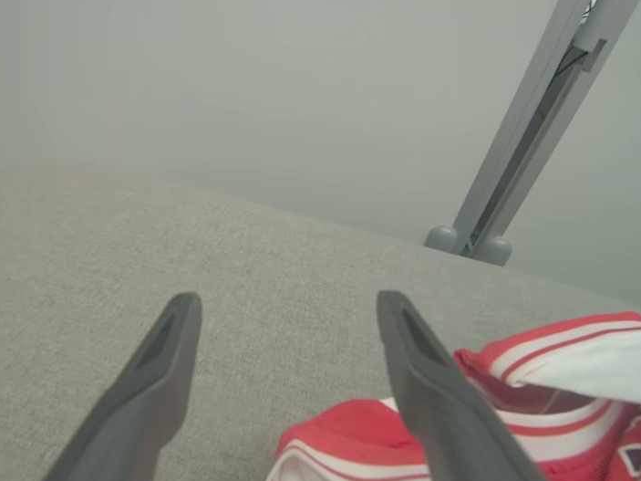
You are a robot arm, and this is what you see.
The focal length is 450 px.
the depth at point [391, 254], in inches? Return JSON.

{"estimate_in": 12.9}

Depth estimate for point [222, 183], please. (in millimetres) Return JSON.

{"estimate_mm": 659}

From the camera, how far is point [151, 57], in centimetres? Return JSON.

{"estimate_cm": 57.6}

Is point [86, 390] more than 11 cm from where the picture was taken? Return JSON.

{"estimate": true}

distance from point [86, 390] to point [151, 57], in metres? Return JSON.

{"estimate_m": 0.505}

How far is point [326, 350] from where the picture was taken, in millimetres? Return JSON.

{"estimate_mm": 229}

